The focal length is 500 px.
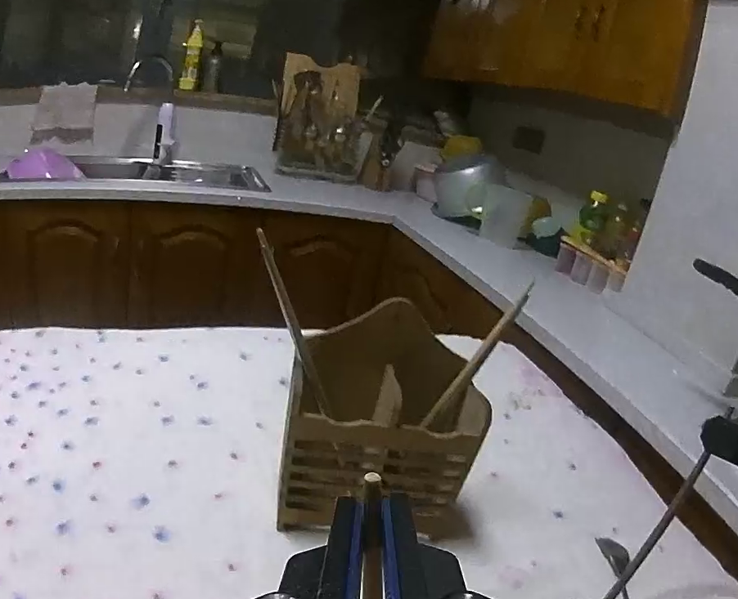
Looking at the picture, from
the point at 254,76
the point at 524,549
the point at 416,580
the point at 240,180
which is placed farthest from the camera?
the point at 254,76

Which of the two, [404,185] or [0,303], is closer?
[0,303]

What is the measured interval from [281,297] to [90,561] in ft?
0.788

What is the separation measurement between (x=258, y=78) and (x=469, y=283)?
125.6 cm

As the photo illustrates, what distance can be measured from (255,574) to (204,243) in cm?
108.1

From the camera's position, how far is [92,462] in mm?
380

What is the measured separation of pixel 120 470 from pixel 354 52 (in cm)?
186.3

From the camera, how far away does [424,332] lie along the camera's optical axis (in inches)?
15.50

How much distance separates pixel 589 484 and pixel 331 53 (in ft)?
5.937

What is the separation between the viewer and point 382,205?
151.9 centimetres

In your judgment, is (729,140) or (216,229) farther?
(216,229)

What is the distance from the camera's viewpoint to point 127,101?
1.510 metres

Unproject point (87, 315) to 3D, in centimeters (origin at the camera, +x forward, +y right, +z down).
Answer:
(123.5, -76.6, 2.0)

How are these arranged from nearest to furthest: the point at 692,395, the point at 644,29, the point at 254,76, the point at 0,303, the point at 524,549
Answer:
the point at 524,549, the point at 692,395, the point at 644,29, the point at 0,303, the point at 254,76

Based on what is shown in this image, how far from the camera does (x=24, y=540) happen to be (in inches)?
11.09

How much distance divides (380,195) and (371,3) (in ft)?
2.848

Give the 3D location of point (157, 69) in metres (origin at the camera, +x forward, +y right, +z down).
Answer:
(1.513, -0.712, -0.823)

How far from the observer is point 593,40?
41.98 inches

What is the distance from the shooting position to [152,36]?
5.198 ft

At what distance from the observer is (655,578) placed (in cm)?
38.2

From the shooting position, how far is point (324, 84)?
1.569m

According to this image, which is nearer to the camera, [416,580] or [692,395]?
[416,580]

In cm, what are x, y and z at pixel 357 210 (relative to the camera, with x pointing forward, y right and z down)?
(138.7, -3.2, -24.7)
